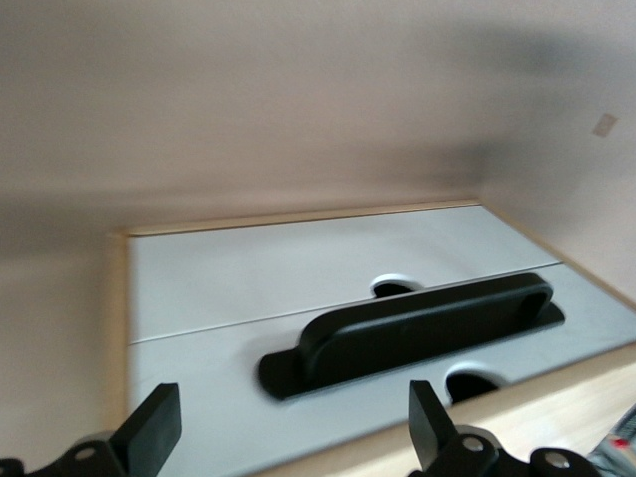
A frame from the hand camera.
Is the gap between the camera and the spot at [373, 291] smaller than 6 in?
no
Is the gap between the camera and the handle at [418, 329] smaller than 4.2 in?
no
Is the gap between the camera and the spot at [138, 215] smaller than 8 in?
no
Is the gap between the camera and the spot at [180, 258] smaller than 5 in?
no
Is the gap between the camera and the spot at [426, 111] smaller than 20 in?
yes
